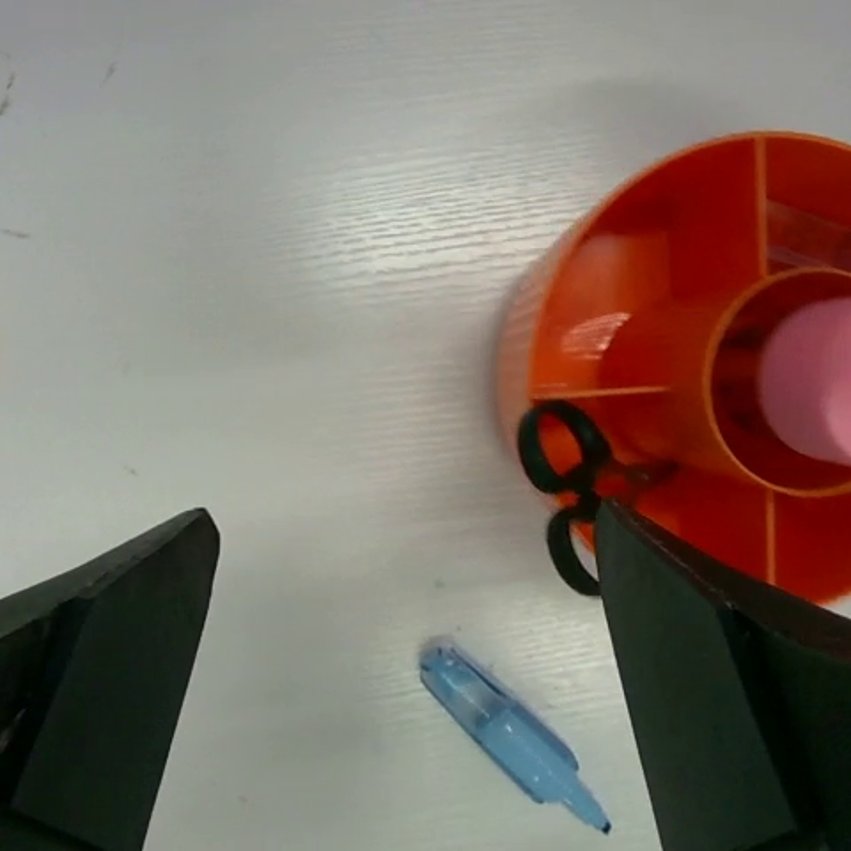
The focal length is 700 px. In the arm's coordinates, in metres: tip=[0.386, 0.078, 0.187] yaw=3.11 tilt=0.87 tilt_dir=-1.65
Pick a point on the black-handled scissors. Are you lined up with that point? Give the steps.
Black-handled scissors: pixel (596, 460)
Where the gripper would land, going straight down: (397, 473)
Gap right in the picture ≈ 0.059 m
Gap up in the picture ≈ 0.009 m
Picture right, in the arm's axes = (cos(yaw), sin(yaw)) = (cos(3.11), sin(3.11)) = (-1.000, 0.032)
Picture up, in the arm's axes = (-sin(yaw), cos(yaw)) = (-0.032, -1.000)
Move = gap right · picture right + gap up · picture up = 0.059 · (-1.000, 0.032) + 0.009 · (-0.032, -1.000) = (-0.059, -0.007) m
Goal = tip + move = (0.386, 0.078) + (-0.059, -0.007) = (0.327, 0.071) m
Length of the move = √((-0.059)² + (-0.007)²) = 0.059 m
Lined up (within 0.02 m)? 0.059 ≥ 0.02, so no
